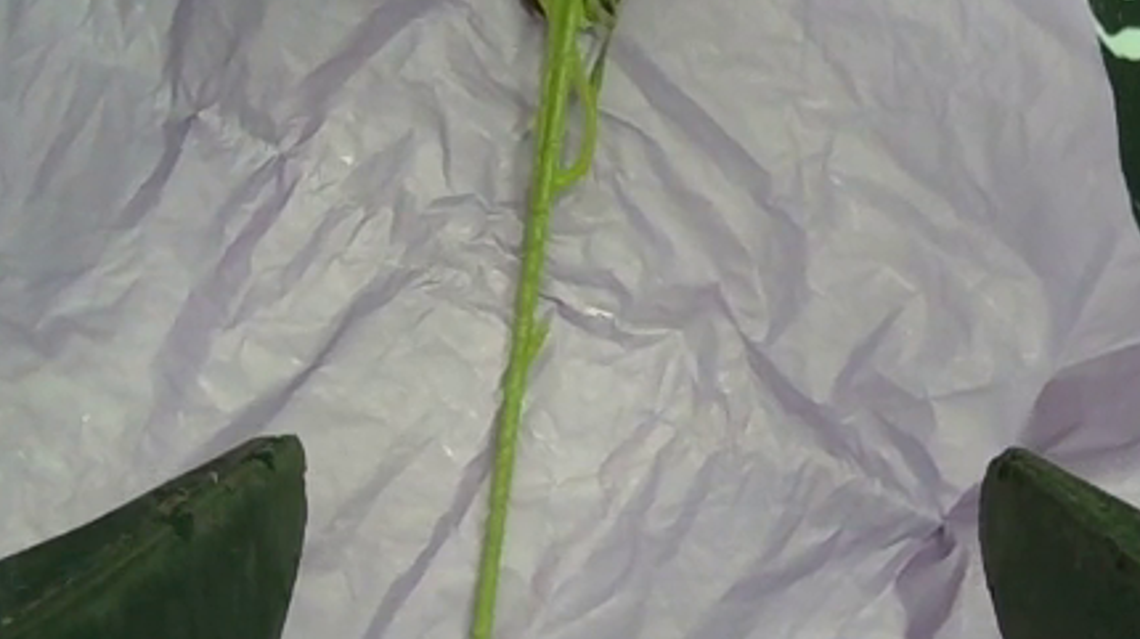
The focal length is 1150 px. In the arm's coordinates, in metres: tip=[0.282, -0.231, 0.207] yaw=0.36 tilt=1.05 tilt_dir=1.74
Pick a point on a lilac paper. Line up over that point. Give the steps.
Lilac paper: pixel (46, 38)
Where the gripper would land: (435, 480)
Error right in the picture: about -0.102 m
Error up in the picture: about 0.105 m
Picture right, in the arm's axes = (cos(yaw), sin(yaw)) = (cos(0.36), sin(0.36)) = (0.936, 0.352)
Picture up, in the arm's axes = (-sin(yaw), cos(yaw)) = (-0.352, 0.936)
Move = error right * picture right + error up * picture up = -0.102 * (0.936, 0.352) + 0.105 * (-0.352, 0.936) = (-0.132, 0.062) m
New position = tip + move = (0.282, -0.231) + (-0.132, 0.062) = (0.150, -0.169) m
Length of the move = sqrt((-0.132)^2 + 0.062^2) = 0.146 m
Already lined up (within 0.02 m)? 0.146 >= 0.02, so no
